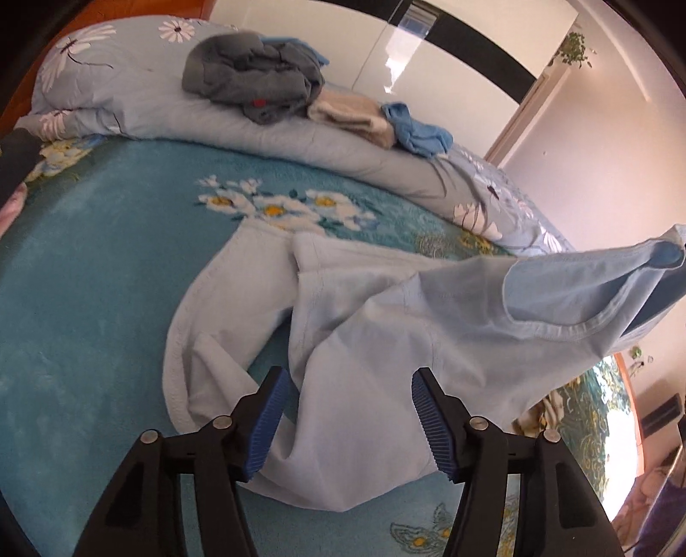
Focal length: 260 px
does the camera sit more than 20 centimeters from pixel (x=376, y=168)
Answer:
Yes.
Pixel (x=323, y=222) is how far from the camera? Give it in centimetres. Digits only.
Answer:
30.0
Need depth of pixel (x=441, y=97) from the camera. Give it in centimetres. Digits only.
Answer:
121.3
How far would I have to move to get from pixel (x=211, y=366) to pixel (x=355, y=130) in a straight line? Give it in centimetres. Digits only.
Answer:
48.3
